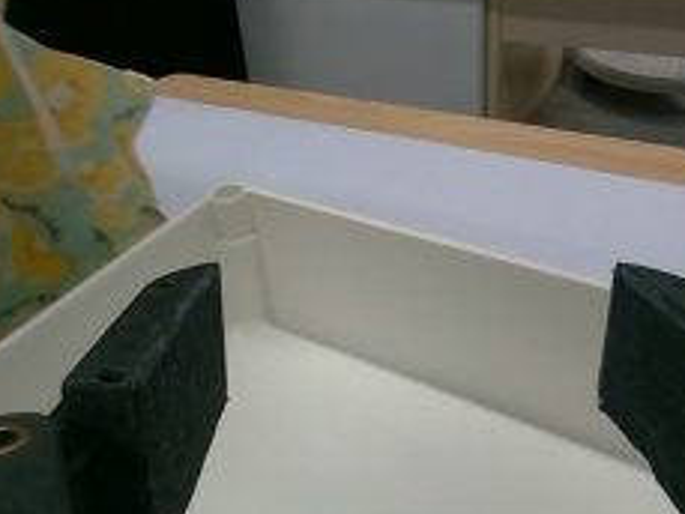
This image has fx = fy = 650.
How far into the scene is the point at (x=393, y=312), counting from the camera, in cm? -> 31 centimetres
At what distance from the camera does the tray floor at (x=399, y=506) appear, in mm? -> 267 millimetres
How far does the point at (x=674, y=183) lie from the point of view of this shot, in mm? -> 464 millimetres
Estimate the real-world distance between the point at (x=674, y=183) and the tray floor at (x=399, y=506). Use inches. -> 13 inches
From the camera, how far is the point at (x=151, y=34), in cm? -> 147 centimetres
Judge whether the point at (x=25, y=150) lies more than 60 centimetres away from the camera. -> No
